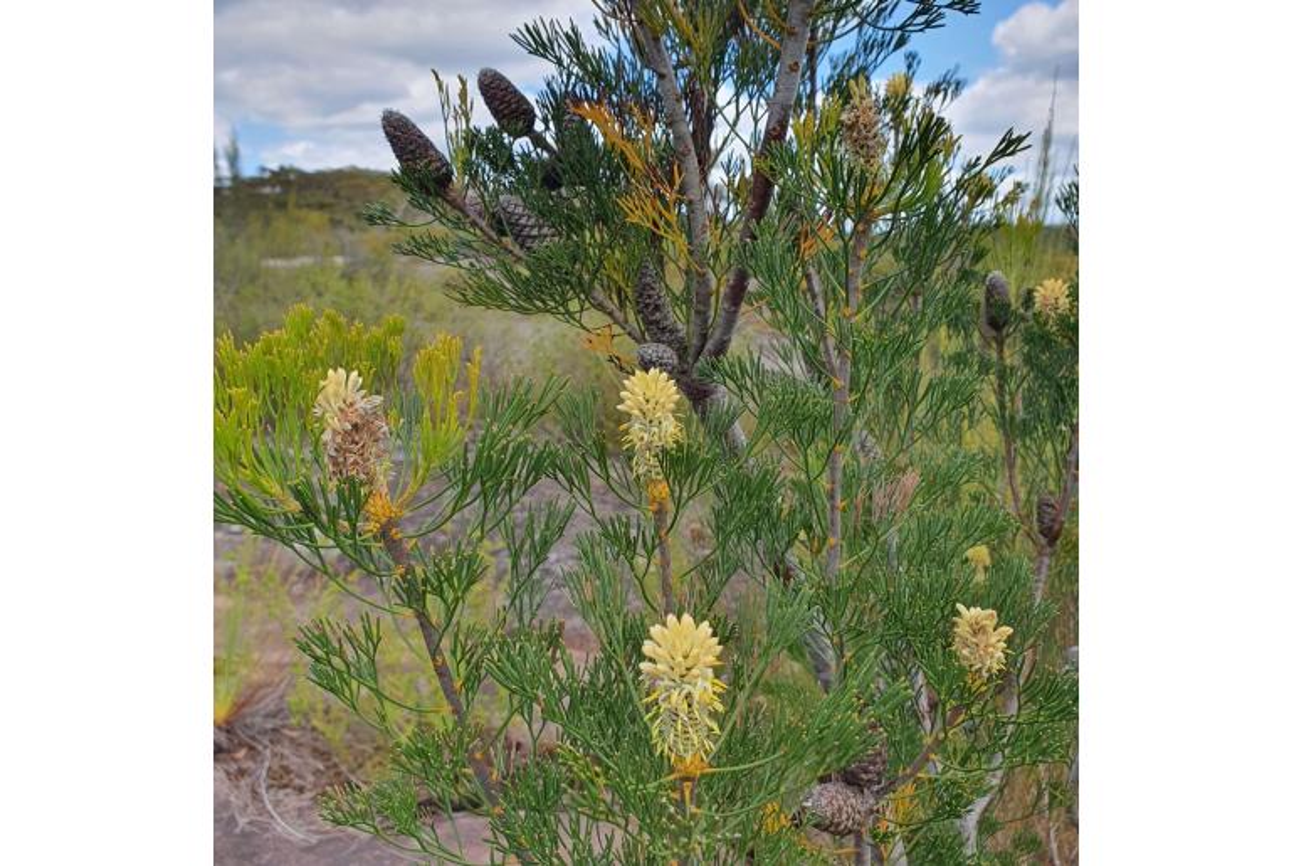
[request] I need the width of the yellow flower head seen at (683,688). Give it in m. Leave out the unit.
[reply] 0.034
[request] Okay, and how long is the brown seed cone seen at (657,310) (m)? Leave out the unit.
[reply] 0.053
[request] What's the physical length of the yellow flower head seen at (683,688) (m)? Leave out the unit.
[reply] 0.065
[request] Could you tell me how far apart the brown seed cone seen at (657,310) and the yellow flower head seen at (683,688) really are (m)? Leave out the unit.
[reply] 0.285
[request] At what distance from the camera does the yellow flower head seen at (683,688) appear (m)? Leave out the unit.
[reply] 0.762
